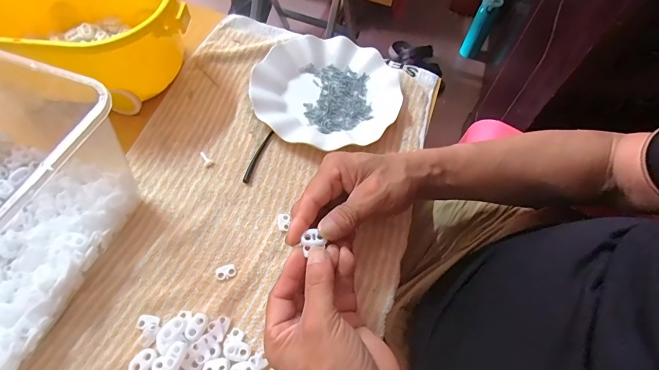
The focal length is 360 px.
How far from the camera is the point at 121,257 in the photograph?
0.34m

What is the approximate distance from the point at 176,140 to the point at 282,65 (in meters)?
0.17

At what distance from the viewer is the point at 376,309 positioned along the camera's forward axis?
0.33 meters

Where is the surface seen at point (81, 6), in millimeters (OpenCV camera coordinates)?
(-320, -231, 463)

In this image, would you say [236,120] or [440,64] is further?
[440,64]

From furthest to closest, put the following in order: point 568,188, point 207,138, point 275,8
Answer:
point 275,8
point 207,138
point 568,188

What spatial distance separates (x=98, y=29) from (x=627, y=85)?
0.64 m

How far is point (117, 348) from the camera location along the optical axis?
0.30m

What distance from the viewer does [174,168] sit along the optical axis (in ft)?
1.29

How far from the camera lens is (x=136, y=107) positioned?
423mm

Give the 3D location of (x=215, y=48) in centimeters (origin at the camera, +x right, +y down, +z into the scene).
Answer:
(-15.7, -18.8, 49.3)

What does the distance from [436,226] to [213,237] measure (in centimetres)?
27.1

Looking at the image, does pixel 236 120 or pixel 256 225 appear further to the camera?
pixel 236 120

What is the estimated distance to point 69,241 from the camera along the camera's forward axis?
31.1 centimetres

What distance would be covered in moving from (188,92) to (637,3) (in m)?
0.49

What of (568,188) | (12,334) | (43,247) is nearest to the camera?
(12,334)

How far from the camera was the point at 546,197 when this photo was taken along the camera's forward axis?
382 millimetres

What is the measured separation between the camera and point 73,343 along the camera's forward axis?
30.4 cm

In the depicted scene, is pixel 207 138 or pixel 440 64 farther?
pixel 440 64

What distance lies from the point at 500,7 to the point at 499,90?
0.42 meters

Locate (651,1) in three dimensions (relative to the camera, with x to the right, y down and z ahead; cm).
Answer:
(30.7, -17.5, 34.2)

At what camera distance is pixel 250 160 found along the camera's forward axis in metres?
0.41

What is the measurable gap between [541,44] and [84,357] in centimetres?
92.5
